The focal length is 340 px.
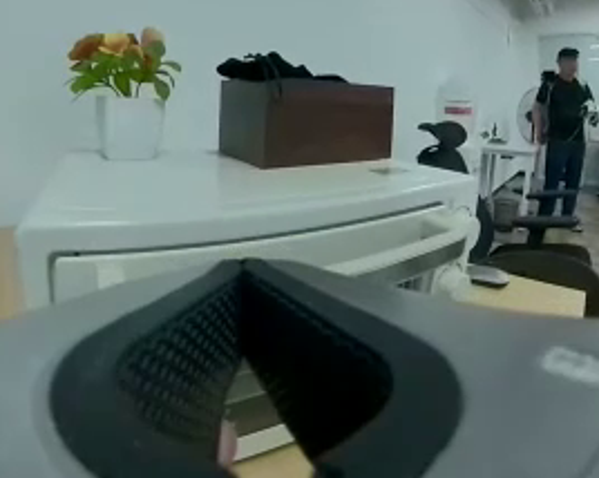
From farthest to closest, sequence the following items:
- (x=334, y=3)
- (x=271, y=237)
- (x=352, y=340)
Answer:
(x=334, y=3), (x=271, y=237), (x=352, y=340)

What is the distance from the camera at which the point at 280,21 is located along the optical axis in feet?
3.69

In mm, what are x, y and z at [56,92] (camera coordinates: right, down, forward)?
(-637, -339, 682)

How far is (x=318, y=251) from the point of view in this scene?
25.9cm

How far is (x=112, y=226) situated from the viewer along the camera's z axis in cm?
18.0

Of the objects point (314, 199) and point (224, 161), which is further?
point (224, 161)

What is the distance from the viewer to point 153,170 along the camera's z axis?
290 millimetres

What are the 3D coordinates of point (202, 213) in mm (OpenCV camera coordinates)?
(-61, -14, 213)

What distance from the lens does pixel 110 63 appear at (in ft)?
0.88

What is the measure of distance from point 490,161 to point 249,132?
3.97m

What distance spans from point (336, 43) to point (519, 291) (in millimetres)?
1266

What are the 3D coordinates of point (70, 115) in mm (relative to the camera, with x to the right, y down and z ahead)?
(-613, -292, 731)

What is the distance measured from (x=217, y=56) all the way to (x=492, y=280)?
1.00 meters

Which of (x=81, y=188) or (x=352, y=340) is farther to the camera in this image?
(x=81, y=188)

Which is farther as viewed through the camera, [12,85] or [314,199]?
[12,85]

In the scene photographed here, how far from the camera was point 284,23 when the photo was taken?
114.4 centimetres

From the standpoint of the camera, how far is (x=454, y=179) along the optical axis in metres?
0.35

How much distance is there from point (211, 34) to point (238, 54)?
0.13 meters

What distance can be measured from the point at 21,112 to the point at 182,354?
924 millimetres

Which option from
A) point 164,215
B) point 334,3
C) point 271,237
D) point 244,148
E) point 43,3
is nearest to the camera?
point 164,215

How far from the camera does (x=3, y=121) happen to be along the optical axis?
61.4 cm

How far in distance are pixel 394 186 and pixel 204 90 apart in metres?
0.90

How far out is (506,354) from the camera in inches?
2.50
